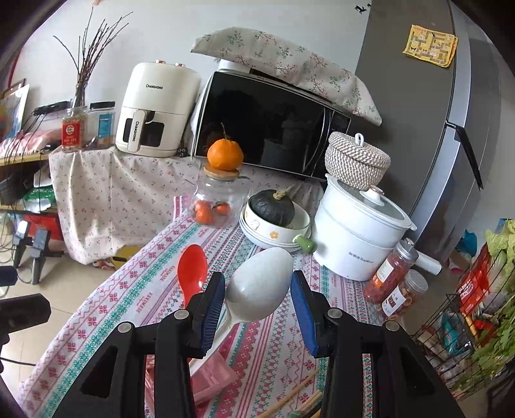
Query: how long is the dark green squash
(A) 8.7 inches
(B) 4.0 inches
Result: B
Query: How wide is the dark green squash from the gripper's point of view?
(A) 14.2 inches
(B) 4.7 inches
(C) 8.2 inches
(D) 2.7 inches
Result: D
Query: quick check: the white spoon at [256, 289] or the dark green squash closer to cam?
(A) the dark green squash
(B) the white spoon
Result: B
